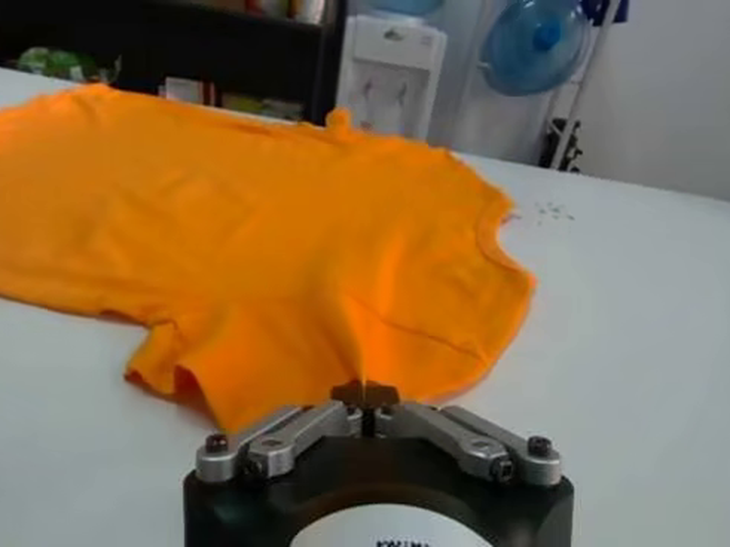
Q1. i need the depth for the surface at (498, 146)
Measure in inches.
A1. The depth of the surface at (498, 146) is 76.3 inches.

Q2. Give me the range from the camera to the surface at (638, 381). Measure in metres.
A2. The surface at (638, 381) appears at a camera distance of 0.294 metres.

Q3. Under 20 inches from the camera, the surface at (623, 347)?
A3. yes

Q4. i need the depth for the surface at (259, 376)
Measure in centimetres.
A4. The estimated depth of the surface at (259, 376) from the camera is 25.2 centimetres.

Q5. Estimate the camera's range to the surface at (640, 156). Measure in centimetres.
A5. The distance between the lens and the surface at (640, 156) is 190.7 centimetres.

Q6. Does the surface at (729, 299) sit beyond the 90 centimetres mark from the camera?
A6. no

